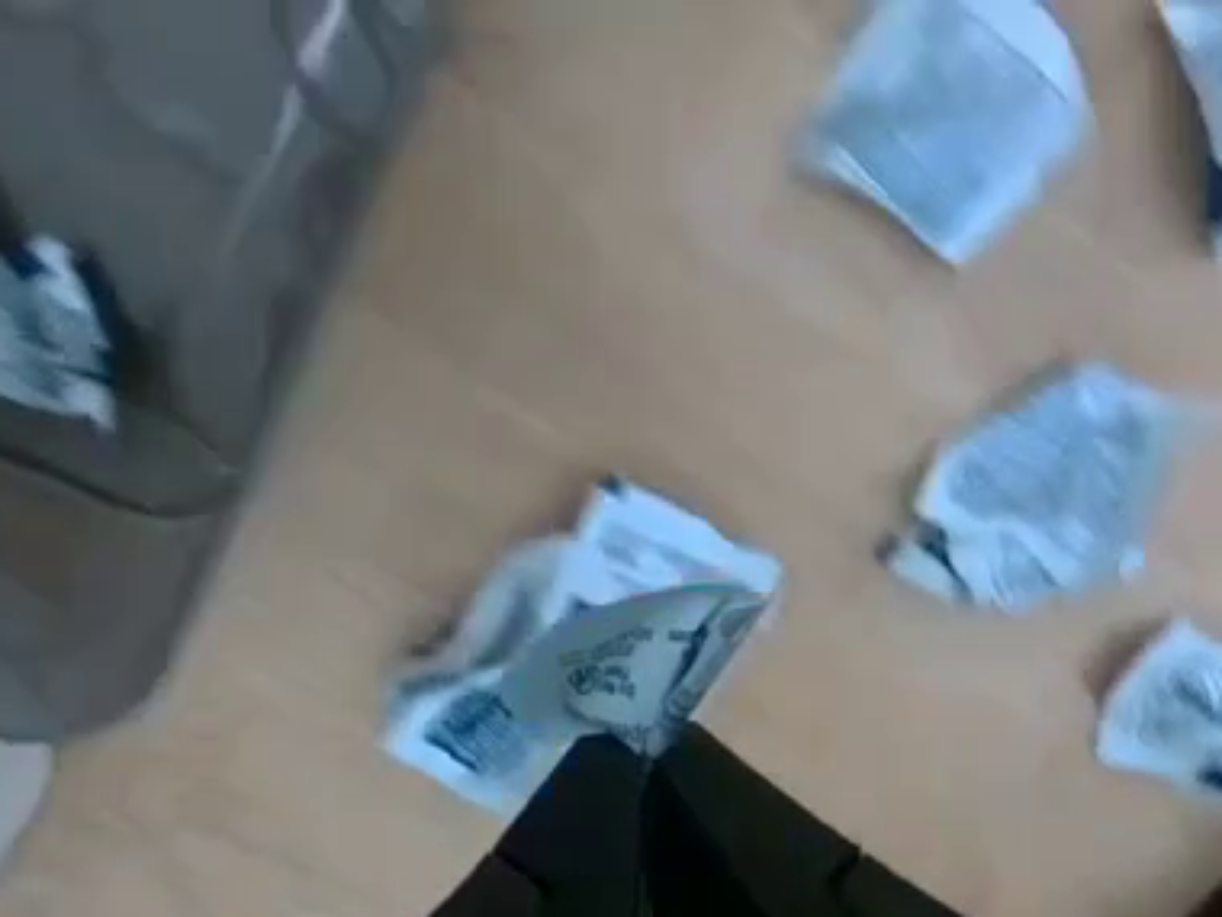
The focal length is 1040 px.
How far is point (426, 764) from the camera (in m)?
0.238
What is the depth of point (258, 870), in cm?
25.8
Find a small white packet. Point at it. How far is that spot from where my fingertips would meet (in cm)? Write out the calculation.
Where the fingertips would meet: pixel (629, 763), depth ≈ 10.9 cm
Small white packet: pixel (1181, 712), depth ≈ 23.9 cm
Forward = object depth - fingertip depth = 23.9 - 10.9 = 13.0 cm
Right of the fingertips ≈ 14.1 cm
Down from the fingertips ≈ 1.1 cm
Distance = sqrt(forward^2 + right^2 + down^2) = sqrt(13.0^2 + 14.1^2 + 1.1^2) = 19.2 cm
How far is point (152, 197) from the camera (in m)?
0.204
